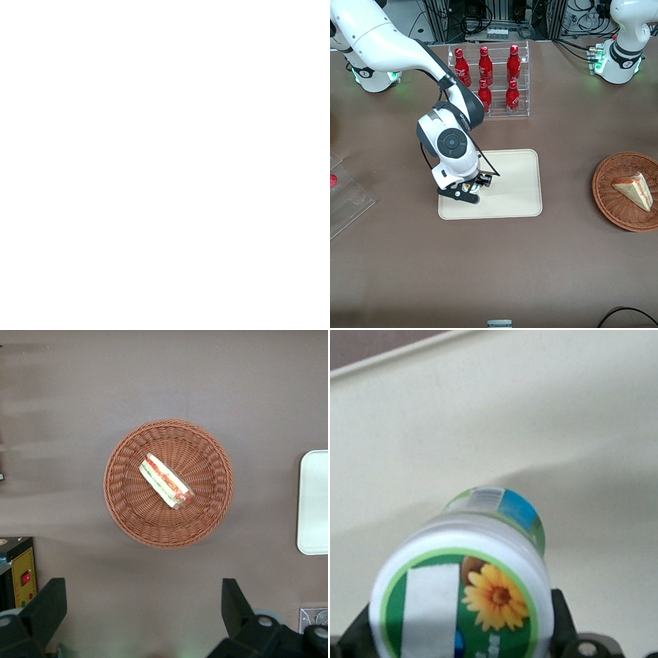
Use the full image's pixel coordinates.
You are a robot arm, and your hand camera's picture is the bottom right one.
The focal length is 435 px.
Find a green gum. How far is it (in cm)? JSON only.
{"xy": [464, 619], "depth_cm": 12.3}
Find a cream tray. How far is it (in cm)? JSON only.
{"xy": [603, 411], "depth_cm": 24.7}
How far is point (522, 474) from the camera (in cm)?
25.5
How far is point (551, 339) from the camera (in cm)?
23.9
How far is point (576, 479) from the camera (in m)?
0.26
